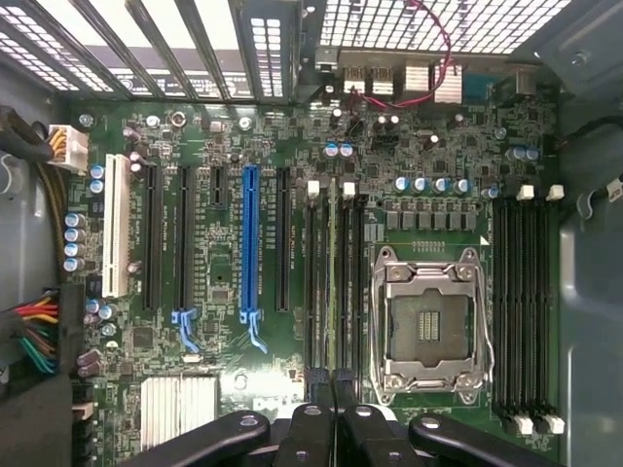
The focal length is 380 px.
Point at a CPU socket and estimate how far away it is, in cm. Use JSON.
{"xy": [429, 335], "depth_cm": 24.9}
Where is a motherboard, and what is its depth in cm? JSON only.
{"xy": [258, 245], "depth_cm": 24.5}
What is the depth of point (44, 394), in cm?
19.1
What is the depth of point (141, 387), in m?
0.231
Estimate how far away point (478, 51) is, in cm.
21.8
